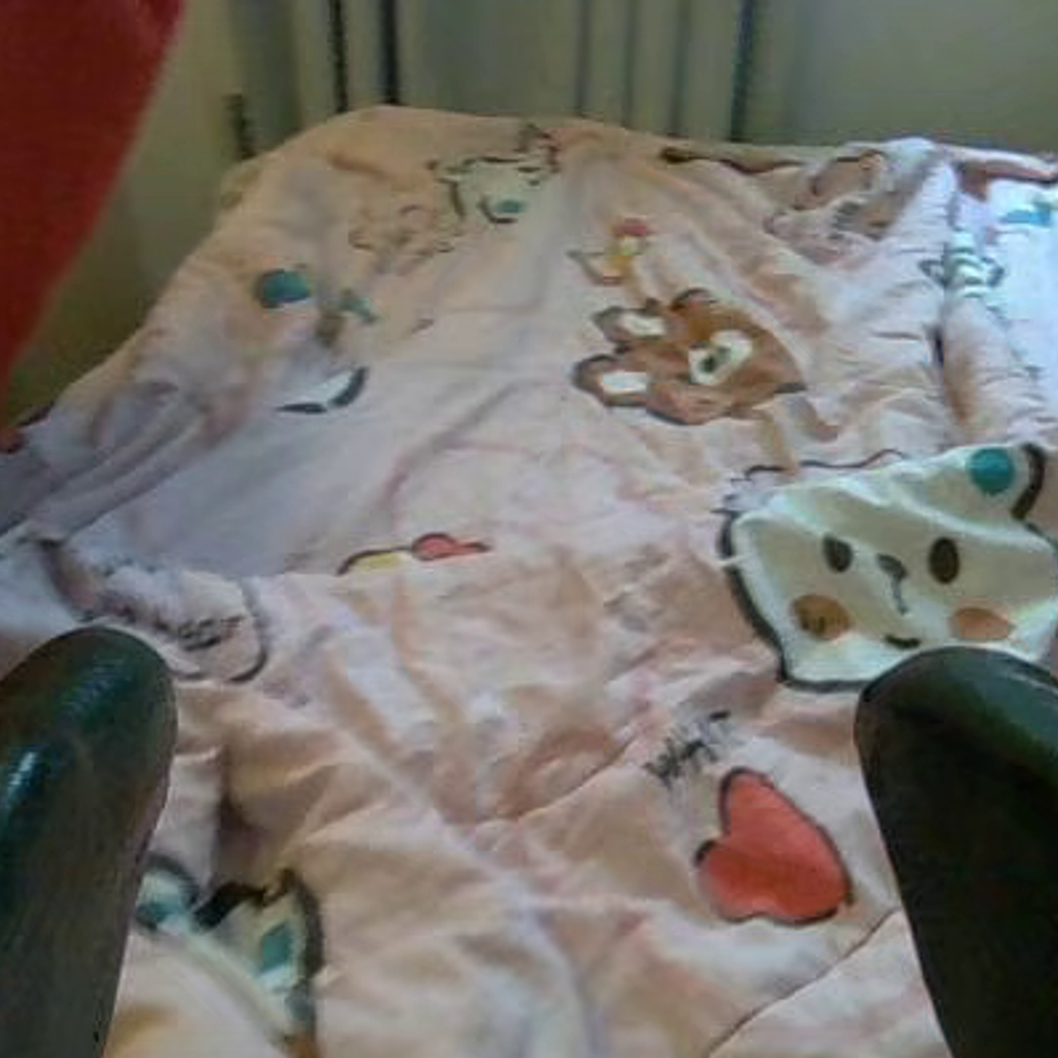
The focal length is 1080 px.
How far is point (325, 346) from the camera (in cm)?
83.0
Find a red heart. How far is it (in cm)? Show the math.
Position in the image: (772, 865)
Edges: (720, 821), (818, 919)
Apparent span = √((818 - 720)² + (919 - 821)²) = 139 px
True span ≈ 5.7 cm
Distance from the camera = focal length × true span / apparent span = 1080 × 5.7 / 139 = 44.3 cm
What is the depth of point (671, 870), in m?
0.466
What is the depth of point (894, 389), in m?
0.785
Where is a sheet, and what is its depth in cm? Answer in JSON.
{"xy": [525, 479], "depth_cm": 72.7}
